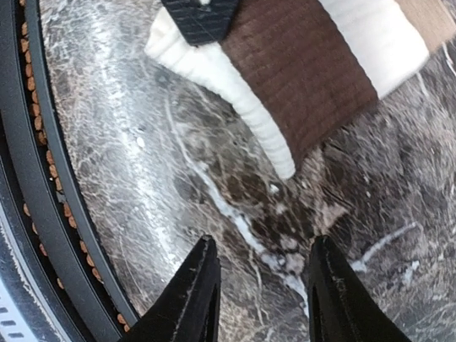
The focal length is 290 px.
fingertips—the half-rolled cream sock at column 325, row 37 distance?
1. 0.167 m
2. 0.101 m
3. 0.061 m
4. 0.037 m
2.
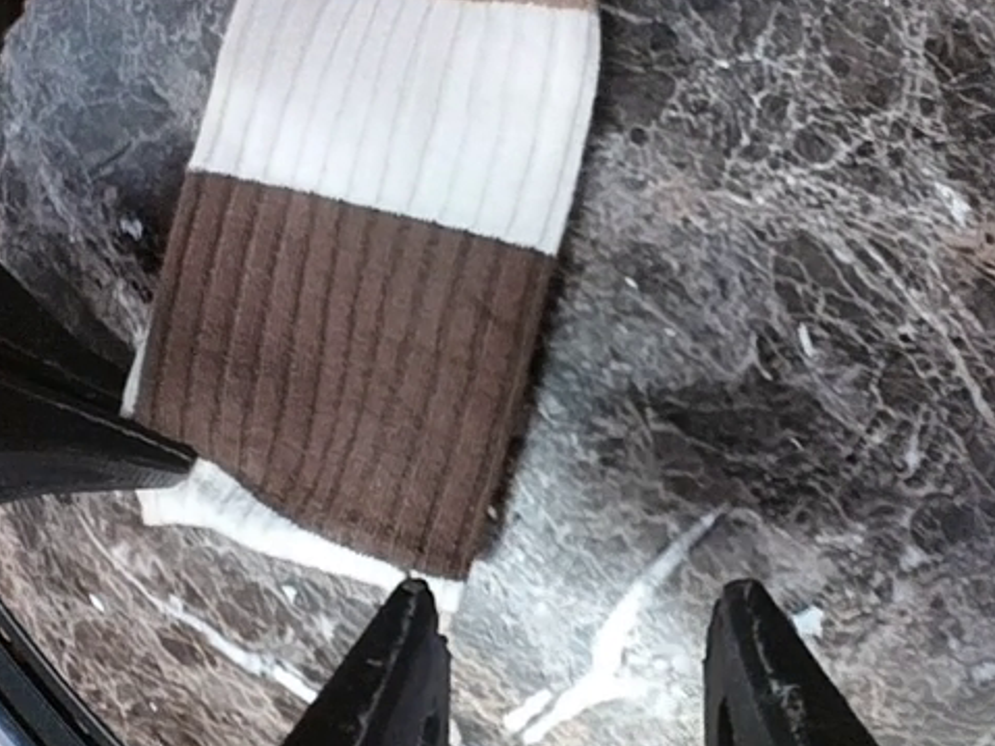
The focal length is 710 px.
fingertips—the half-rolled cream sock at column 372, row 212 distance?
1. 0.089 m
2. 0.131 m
1.
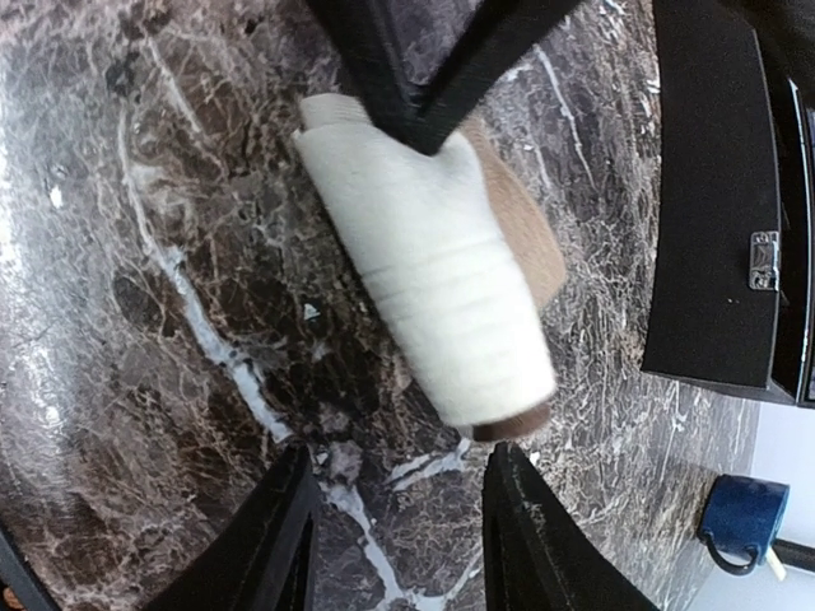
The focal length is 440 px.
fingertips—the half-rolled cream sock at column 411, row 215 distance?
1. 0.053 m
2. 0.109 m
1.
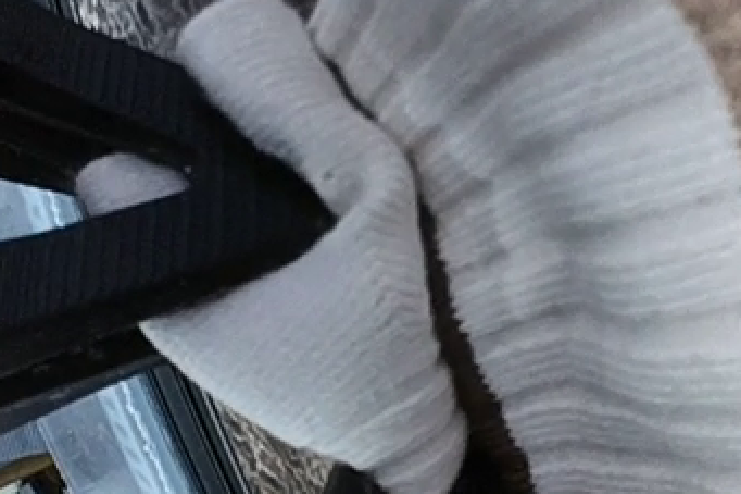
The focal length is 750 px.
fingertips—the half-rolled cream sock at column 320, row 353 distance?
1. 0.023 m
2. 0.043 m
1.
